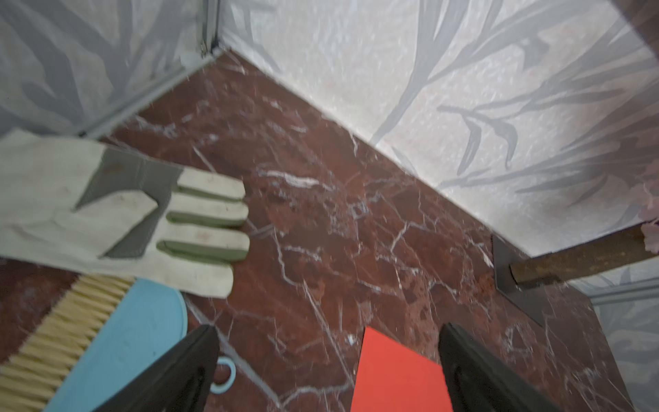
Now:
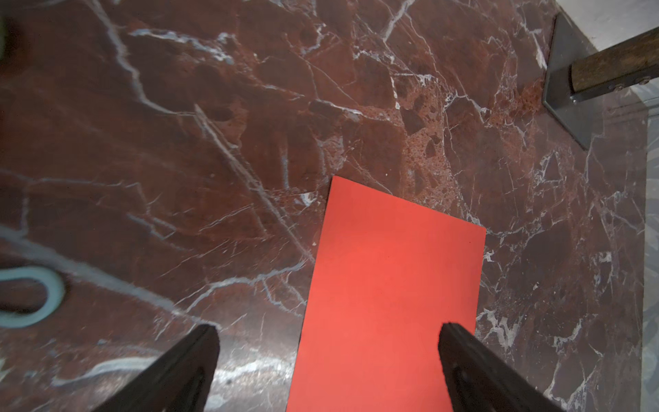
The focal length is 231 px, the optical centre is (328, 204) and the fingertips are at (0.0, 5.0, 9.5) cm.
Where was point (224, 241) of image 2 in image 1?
[307, 360]
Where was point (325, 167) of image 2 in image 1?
[361, 320]
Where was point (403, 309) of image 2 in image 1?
out of view
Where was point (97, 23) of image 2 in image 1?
[274, 244]
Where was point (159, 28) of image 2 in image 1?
[295, 245]
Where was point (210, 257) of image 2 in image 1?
[299, 370]
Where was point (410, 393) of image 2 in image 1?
out of view
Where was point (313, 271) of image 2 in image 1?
[353, 393]
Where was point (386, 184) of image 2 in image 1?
[396, 336]
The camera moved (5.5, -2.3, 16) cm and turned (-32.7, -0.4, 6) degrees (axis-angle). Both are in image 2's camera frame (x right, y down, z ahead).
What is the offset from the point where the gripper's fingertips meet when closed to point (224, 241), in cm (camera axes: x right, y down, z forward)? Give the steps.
In image 1: (307, 360)
Lens distortion: small
Corrected for the turn = (307, 360) rotated by (32.7, 0.4, -6) degrees = (319, 211)
Disparity in x = 319 − 224 = 95 px
Pixels from centre = 319 − 328 = -9 px
Depth = (focal length × move right − pixels from centre × move ahead) / disparity = (231 × 5.5 − (-9) × 16) / 95 = (1270.5 − (-144)) / 95 = 1414.5 / 95 = 14.9 cm
Right of the camera ≈ -6.6 cm
Down from the camera ≈ 2.2 cm
Offset = (right, down, depth) − fingertips = (-6.6, 2.2, 14.9) − (0.0, 5.0, 9.5) = (-6.6, -2.8, 5.4) cm
If I closed now, would that point be between the fingertips? no
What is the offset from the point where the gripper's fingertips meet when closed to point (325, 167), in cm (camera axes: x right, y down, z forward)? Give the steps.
In image 1: (361, 320)
Lens distortion: small
Corrected for the turn = (361, 320) rotated by (32.7, 0.4, -6) degrees = (364, 176)
Disparity in x = 364 − 325 = 39 px
Pixels from centre = 364 − 328 = 36 px
Depth = (focal length × move right − pixels from centre × move ahead) / disparity = (231 × 5.5 − 36 × 16) / 39 = (1270.5 − 576) / 39 = 694.5 / 39 = 17.8 cm
Right of the camera ≈ -0.2 cm
Down from the camera ≈ -2.7 cm
Offset = (right, down, depth) − fingertips = (-0.2, -2.7, 17.8) − (0.0, 5.0, 9.5) = (-0.2, -7.7, 8.3) cm
If I closed now, would that point be between the fingertips? no
